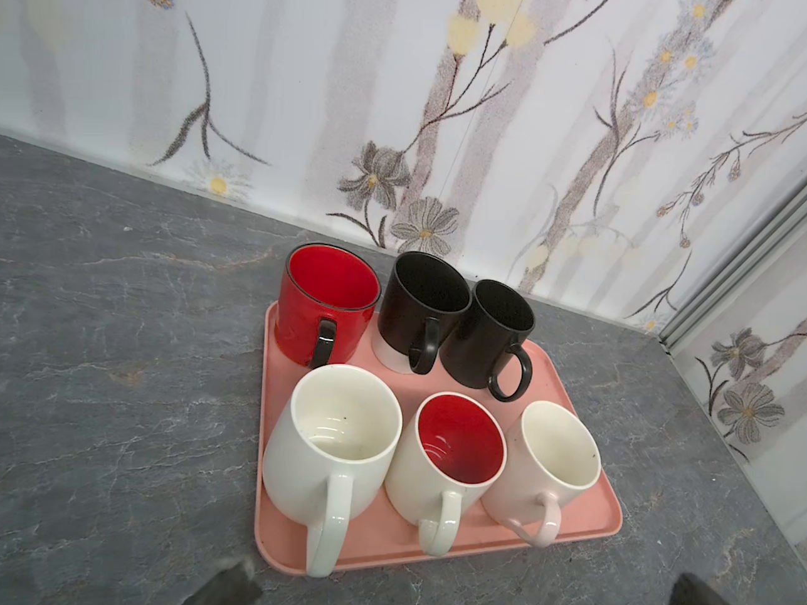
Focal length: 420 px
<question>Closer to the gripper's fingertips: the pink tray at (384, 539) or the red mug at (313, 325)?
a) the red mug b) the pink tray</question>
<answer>b) the pink tray</answer>
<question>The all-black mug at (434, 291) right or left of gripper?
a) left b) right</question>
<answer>a) left</answer>
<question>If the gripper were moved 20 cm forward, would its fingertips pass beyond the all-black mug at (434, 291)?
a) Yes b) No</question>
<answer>b) No</answer>
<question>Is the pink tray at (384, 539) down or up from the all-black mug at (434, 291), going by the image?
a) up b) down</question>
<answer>b) down</answer>
